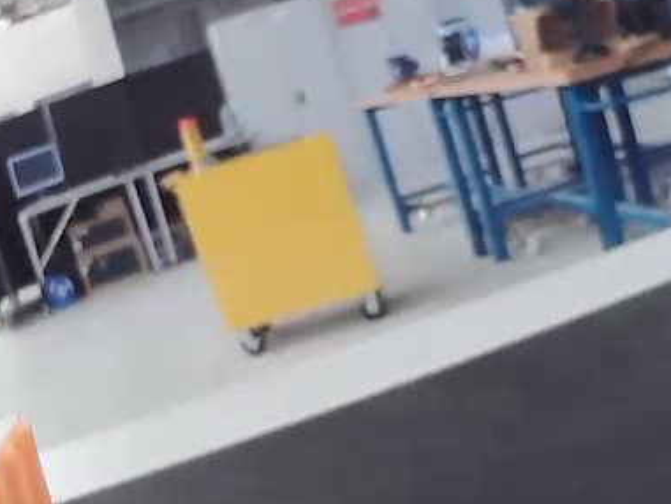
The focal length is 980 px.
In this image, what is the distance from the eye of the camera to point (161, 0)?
23.811ft

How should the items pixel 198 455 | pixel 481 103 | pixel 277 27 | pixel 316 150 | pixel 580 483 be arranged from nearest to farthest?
1. pixel 580 483
2. pixel 198 455
3. pixel 316 150
4. pixel 481 103
5. pixel 277 27

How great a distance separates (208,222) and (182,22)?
3.96 metres

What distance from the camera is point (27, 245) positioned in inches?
276.70

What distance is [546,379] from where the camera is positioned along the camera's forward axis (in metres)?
0.83

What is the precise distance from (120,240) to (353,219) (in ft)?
11.84

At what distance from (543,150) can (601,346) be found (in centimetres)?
548.1

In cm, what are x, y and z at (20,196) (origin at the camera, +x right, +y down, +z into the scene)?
(-244.9, -44.1, 710.4)

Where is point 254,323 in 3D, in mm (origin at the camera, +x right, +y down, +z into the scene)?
(-323, 281, 3853)

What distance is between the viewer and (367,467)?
0.77m

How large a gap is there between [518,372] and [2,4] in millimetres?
7763

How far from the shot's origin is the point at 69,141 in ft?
23.25

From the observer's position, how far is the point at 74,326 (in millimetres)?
5661

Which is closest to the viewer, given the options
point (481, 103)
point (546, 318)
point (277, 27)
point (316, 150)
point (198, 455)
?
point (198, 455)

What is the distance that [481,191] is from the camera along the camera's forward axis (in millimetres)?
4441

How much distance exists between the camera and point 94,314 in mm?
5866

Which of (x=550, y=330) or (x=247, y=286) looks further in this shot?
(x=247, y=286)

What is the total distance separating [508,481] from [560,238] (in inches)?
149.65

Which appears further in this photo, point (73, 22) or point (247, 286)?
point (73, 22)

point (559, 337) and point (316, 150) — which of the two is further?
point (316, 150)

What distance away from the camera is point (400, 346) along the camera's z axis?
1.06 m

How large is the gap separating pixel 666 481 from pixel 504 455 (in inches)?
5.96

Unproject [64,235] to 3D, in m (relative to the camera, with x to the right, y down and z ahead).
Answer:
(-2.028, -0.136, 6.960)
